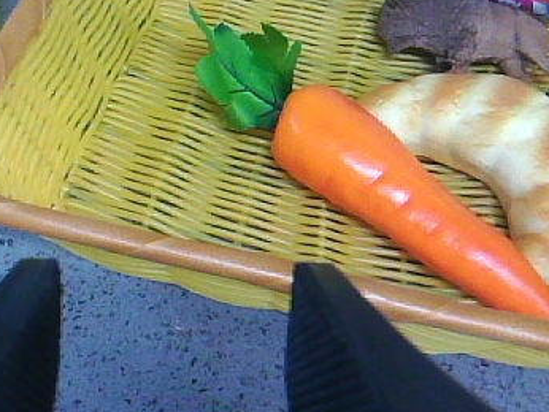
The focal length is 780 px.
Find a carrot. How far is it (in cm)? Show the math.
Location: (334, 146)
Edges: (341, 208), (402, 143)
Size in the image = sqrt((402 - 341)^2 + (208 - 143)^2) = 89 px
True size ≈ 3.6 cm
Distance = focal length * true size / size in the image = 780 * 3.6 / 89 = 31.6 cm
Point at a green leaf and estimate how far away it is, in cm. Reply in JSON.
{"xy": [246, 70], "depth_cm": 34.6}
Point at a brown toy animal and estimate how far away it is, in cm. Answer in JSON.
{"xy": [457, 26], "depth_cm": 38.4}
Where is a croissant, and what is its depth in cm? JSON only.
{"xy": [489, 125], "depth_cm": 32.6}
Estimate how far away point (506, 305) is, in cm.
28.3
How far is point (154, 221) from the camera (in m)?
0.32
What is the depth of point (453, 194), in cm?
33.6
